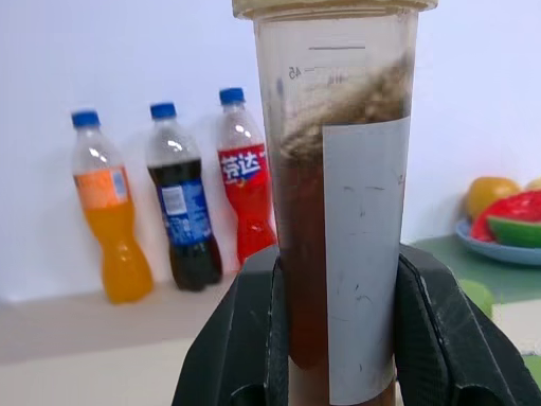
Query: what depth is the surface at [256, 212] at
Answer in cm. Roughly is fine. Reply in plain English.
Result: From the viewpoint of this photo, the surface at [256, 212] is 56 centimetres away.
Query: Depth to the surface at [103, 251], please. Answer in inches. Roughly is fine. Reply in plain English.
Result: In camera coordinates, the surface at [103, 251] has a depth of 22 inches.
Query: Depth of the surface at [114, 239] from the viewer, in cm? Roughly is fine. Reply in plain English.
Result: The surface at [114, 239] lies at roughly 56 centimetres from the camera.
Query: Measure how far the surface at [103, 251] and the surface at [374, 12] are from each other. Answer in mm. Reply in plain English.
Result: Going straight from the surface at [103, 251] to the surface at [374, 12] covers 561 millimetres.
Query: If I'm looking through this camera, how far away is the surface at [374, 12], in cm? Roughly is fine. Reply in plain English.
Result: From the lens, the surface at [374, 12] is about 6 centimetres away.
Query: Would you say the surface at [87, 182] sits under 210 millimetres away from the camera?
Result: no
